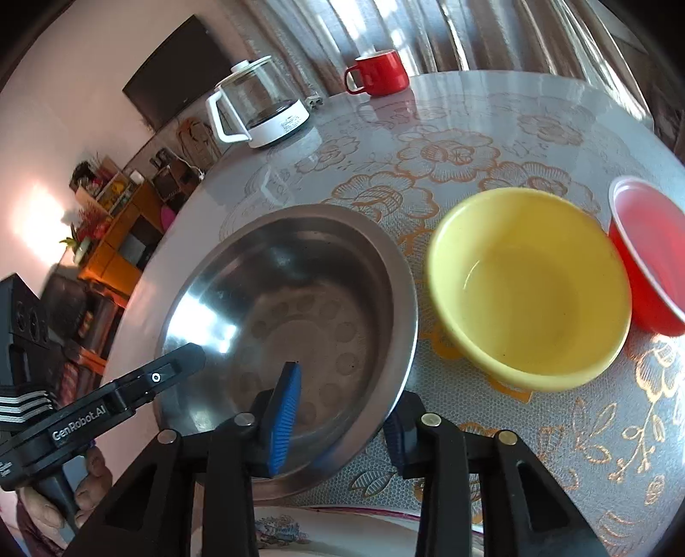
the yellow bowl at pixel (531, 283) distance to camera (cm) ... 13
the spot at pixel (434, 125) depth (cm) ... 26
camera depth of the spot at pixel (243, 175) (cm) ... 40
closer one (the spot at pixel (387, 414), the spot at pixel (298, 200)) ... spot at pixel (387, 414)
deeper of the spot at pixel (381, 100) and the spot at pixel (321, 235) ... spot at pixel (381, 100)
